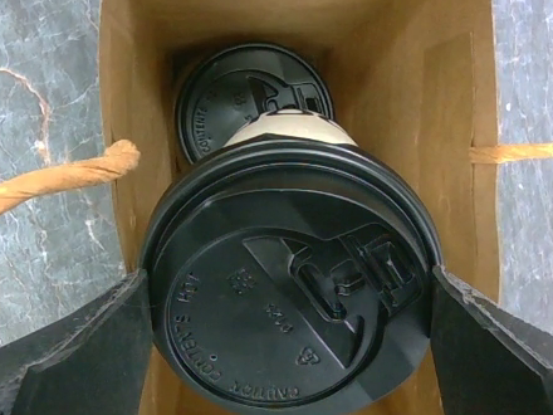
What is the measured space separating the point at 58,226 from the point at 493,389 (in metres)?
0.34

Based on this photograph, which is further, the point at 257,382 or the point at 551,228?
the point at 551,228

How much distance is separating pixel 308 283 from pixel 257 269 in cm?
1.4

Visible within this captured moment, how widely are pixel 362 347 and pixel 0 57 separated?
31.6cm

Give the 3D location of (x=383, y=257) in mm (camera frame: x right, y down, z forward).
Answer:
(28, 13, 138)

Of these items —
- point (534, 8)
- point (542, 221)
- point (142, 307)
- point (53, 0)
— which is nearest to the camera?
point (142, 307)

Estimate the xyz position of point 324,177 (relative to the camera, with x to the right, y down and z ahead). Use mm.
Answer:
(12, -7, 138)

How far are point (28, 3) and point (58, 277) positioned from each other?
0.18m

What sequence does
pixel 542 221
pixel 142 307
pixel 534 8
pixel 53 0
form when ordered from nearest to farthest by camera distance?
1. pixel 142 307
2. pixel 53 0
3. pixel 534 8
4. pixel 542 221

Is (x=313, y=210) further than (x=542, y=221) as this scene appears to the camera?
No

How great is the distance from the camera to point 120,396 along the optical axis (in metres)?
0.12

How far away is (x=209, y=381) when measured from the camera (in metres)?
0.15

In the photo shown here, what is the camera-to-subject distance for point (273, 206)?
134mm

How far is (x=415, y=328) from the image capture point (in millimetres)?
144

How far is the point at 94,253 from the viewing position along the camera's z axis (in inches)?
15.43

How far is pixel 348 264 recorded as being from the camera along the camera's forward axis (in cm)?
13.8

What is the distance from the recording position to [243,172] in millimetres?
140

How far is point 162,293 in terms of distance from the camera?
141 mm

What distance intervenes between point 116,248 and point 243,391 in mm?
273

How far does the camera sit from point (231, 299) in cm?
14.2

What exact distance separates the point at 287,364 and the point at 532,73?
2.044 feet

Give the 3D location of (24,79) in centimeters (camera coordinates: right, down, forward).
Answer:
(-16.3, -8.3, 36.0)

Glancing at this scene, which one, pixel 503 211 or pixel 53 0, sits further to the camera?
pixel 503 211
